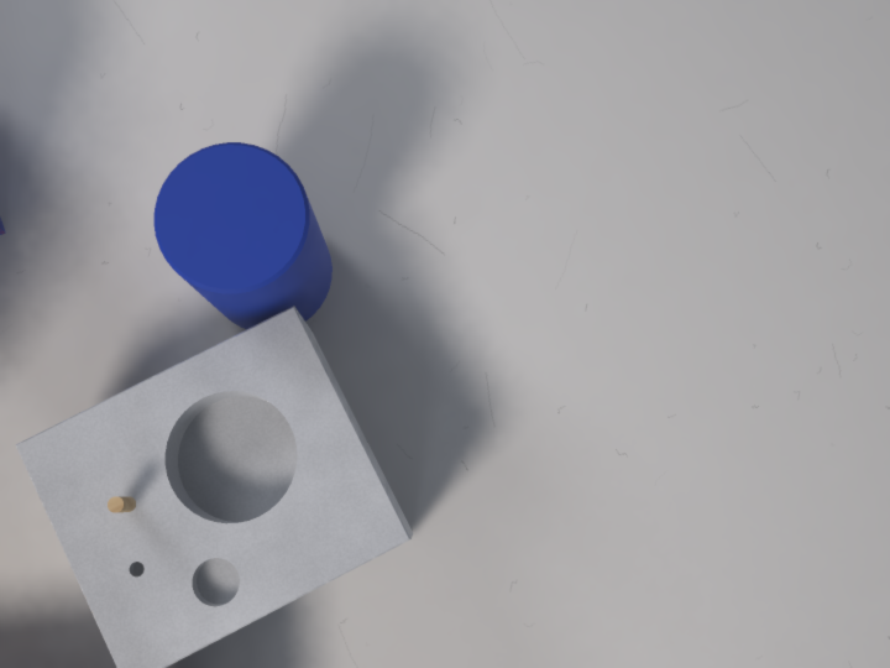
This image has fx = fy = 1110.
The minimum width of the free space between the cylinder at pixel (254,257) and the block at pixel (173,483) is 0.004 m.
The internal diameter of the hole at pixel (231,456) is 0.041 m.
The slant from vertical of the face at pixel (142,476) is 90°.
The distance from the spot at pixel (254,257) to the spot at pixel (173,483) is 0.078 m.
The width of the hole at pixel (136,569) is 0.005 m.
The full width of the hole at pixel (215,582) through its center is 0.015 m.
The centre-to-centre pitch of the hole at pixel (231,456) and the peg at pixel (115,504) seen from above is 0.034 m.
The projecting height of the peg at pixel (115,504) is 0.014 m.
